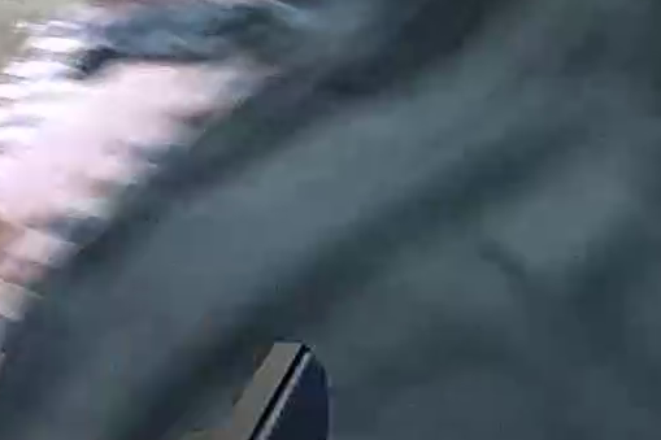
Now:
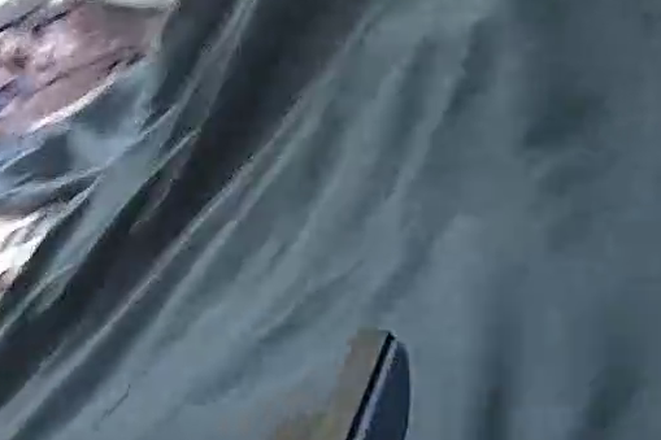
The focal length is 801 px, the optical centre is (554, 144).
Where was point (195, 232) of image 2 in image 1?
[407, 95]
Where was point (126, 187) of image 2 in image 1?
[333, 57]
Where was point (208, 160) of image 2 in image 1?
[421, 49]
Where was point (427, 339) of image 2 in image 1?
[581, 175]
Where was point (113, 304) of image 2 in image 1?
[325, 133]
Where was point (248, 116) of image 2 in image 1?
[458, 25]
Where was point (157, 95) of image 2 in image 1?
out of view
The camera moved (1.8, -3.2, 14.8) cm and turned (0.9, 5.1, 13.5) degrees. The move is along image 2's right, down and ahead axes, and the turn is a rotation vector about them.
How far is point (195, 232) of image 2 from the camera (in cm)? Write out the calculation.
Same point in image 1: (407, 95)
Lens distortion: too large to triangulate
Estimated depth ≈ 30.7 cm
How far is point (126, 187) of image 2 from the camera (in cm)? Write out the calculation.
Same point in image 1: (333, 57)
Lens distortion: too large to triangulate
Estimated depth ≈ 39.3 cm
